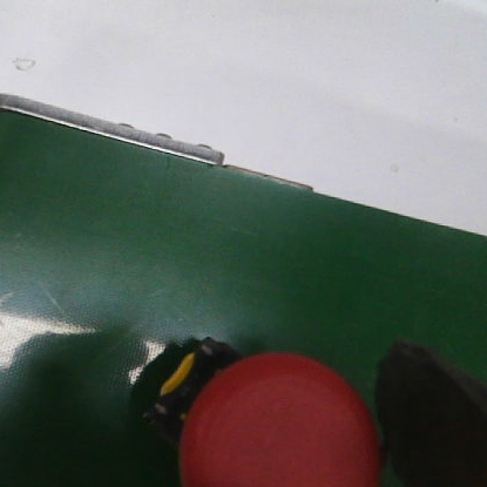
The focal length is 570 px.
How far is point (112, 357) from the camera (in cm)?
17.9
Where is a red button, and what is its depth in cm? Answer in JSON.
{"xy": [279, 451], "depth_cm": 11.6}
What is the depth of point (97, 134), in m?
0.189
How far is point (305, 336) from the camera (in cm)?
18.9
